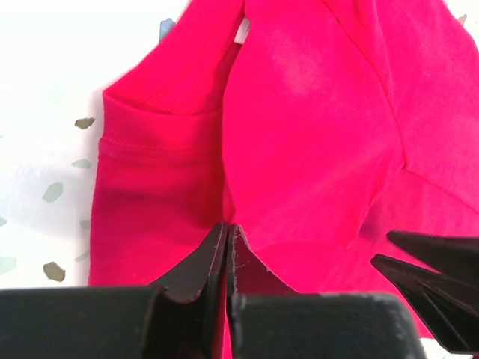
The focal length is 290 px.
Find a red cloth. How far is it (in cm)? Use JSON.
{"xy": [323, 134], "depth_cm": 21.4}
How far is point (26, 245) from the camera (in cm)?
14.7
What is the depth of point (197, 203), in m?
0.186
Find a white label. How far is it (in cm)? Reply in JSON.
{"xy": [243, 30], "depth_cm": 16.6}
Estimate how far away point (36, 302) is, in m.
0.033
